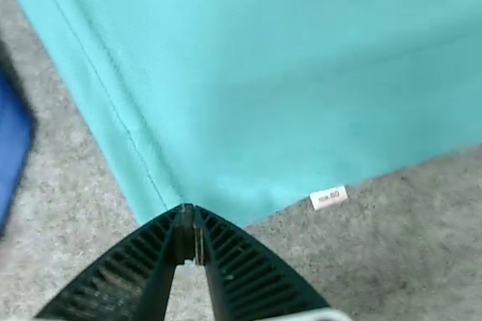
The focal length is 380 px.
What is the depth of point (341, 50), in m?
0.13
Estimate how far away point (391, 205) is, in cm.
16.2
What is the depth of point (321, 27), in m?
0.13
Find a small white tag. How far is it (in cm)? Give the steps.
Location: (329, 197)
Endpoints: (311, 202), (346, 190)
Span in the image = √((346 − 311)² + (202 − 190)²) = 37 px
Actual span ≈ 1.5 cm
Distance from the camera = focal length × actual span / span in the image = 380 × 1.5 / 37 = 15.4 cm
